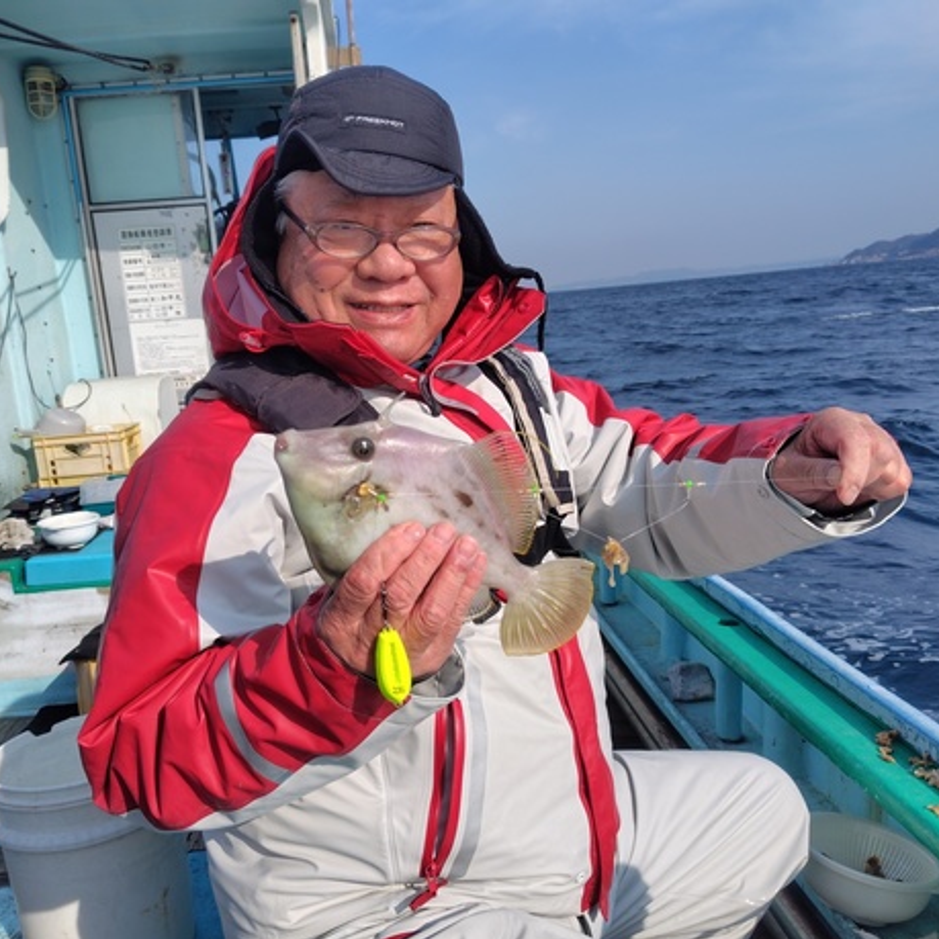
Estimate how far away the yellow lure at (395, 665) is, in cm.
57.0
